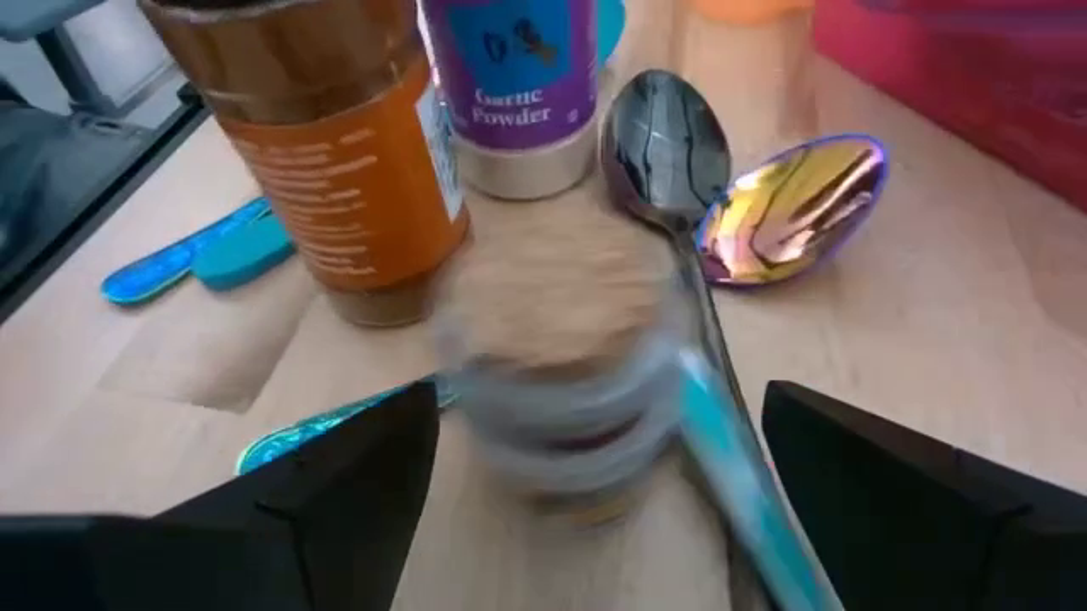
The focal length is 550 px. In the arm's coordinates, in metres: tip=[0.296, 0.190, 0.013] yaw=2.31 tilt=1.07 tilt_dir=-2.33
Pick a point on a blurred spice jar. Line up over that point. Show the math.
Blurred spice jar: pixel (561, 391)
Spot straight below the gripper: (599, 400)
Error right in the image ~ -0.006 m
Error up in the image ~ -0.007 m
Image right, in the arm's axes = (cos(yaw), sin(yaw)) = (cos(2.31), sin(2.31)) = (-0.674, 0.739)
Image up, in the arm's axes = (-sin(yaw), cos(yaw)) = (-0.739, -0.674)
Move = error right * image right + error up * image up = -0.006 * (-0.674, 0.739) + (-0.007) * (-0.739, -0.674) = (0.009, 0.000) m
Target = tip + move = (0.296, 0.190) + (0.009, 0.000) = (0.305, 0.190) m
Length of the move = sqrt(0.009**2 + 0.000**2) = 0.009 m
Lined up before the move (within 0.02 m)? 0.009 < 0.02, so yes
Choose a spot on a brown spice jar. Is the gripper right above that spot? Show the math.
Brown spice jar: pixel (323, 155)
Spot straight below the gripper: (599, 400)
Error right in the image ~ -0.048 m
Error up in the image ~ 0.033 m
Image right, in the arm's axes = (cos(yaw), sin(yaw)) = (cos(2.31), sin(2.31)) = (-0.674, 0.739)
Image up, in the arm's axes = (-sin(yaw), cos(yaw)) = (-0.739, -0.674)
Move = error right * image right + error up * image up = -0.048 * (-0.674, 0.739) + 0.033 * (-0.739, -0.674) = (0.008, -0.058) m
Target = tip + move = (0.296, 0.190) + (0.008, -0.058) = (0.304, 0.132) m
Length of the move = sqrt(0.008**2 + (-0.058)**2) = 0.059 m
Lined up (within 0.02 m)? 0.059 >= 0.02, so no
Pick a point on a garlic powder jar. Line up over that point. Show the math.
Garlic powder jar: pixel (510, 85)
Spot straight below the gripper: (599, 400)
Error right in the image ~ -0.017 m
Error up in the image ~ 0.079 m
Image right, in the arm's axes = (cos(yaw), sin(yaw)) = (cos(2.31), sin(2.31)) = (-0.674, 0.739)
Image up, in the arm's axes = (-sin(yaw), cos(yaw)) = (-0.739, -0.674)
Move = error right * image right + error up * image up = -0.017 * (-0.674, 0.739) + 0.079 * (-0.739, -0.674) = (-0.047, -0.066) m
Target = tip + move = (0.296, 0.190) + (-0.047, -0.066) = (0.249, 0.124) m
Length of the move = sqrt((-0.047)**2 + (-0.066)**2) = 0.081 m
Lined up before the move (within 0.02 m)? 0.081 >= 0.02, so no
